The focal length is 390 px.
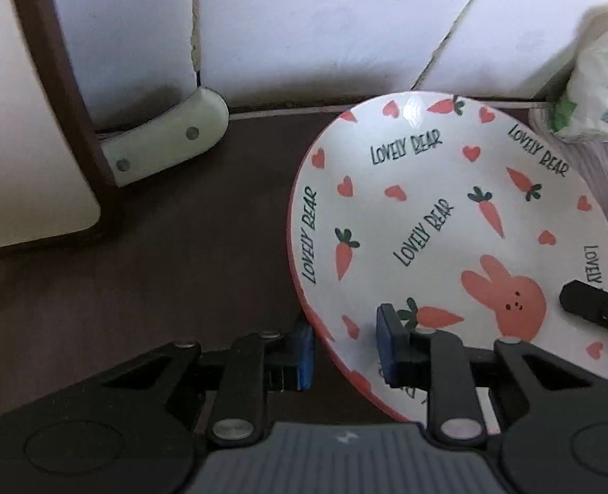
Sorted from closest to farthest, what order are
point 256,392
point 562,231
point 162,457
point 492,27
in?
point 162,457, point 256,392, point 562,231, point 492,27

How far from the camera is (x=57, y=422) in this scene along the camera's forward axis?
57 mm

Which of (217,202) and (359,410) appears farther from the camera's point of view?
(217,202)

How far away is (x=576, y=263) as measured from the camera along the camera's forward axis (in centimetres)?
19.1

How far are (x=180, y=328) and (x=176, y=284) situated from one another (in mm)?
26

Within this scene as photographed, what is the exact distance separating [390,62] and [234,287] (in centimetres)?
19.6

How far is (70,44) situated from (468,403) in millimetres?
237

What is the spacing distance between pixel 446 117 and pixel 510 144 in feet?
0.145

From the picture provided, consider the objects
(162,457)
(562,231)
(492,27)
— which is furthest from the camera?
(492,27)

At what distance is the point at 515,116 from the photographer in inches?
12.85

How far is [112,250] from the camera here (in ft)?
0.715

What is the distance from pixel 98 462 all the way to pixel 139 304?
0.175 meters

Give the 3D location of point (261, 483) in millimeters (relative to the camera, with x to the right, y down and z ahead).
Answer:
(-7, 34, 50)

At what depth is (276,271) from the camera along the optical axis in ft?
0.766

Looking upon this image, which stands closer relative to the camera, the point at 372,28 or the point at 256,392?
the point at 256,392

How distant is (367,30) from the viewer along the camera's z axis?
0.766 feet

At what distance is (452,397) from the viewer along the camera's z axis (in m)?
0.070

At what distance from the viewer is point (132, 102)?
0.226m

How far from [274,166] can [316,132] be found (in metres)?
0.043

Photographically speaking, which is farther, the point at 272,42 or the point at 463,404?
the point at 272,42

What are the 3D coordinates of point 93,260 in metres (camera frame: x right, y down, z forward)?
(-0.127, 0.009, 0.214)

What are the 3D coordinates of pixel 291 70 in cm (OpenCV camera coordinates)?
(-1.0, -12.1, 25.2)

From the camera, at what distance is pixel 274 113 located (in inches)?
10.68
